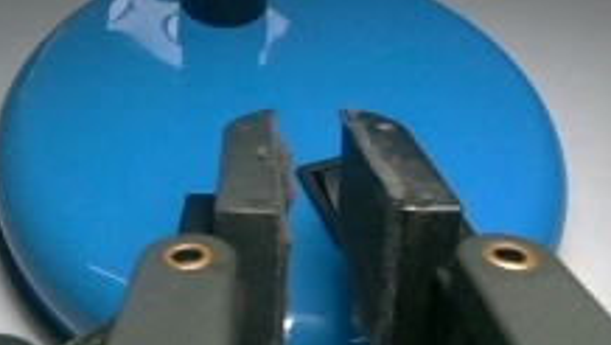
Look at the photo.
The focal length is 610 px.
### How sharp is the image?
Slightly soft and grainy

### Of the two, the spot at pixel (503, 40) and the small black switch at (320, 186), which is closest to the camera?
small black switch at (320, 186)

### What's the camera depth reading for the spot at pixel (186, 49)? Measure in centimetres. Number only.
15.3

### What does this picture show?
A gripper's two dark, worn jaws are held open over a glossy, rounded blue object with black parts, resting on a pale surface.

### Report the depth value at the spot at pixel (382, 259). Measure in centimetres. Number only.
8.0

